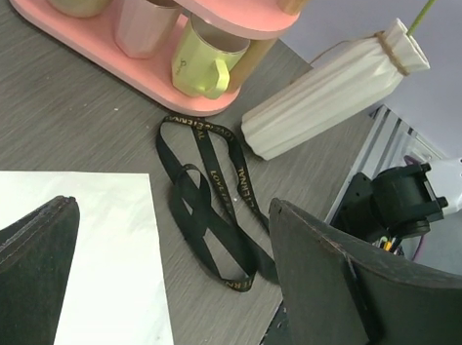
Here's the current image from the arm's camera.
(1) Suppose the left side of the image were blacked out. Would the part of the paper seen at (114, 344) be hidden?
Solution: yes
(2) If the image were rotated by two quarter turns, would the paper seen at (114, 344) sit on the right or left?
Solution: right
